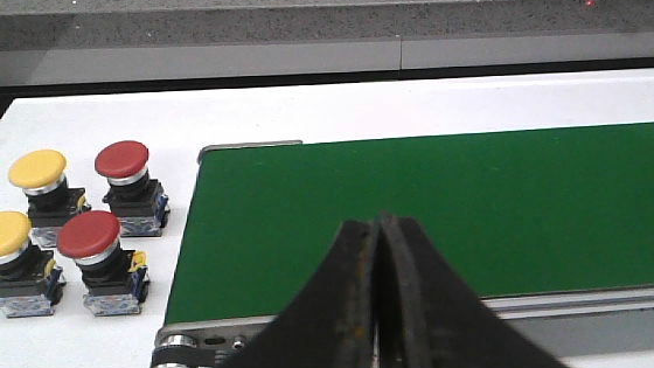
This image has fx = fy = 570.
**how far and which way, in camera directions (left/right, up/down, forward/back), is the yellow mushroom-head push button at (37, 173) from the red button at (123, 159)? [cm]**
5.5 cm left, 0.9 cm down and 1.2 cm back

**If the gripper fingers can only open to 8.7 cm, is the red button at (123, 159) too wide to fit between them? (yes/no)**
No

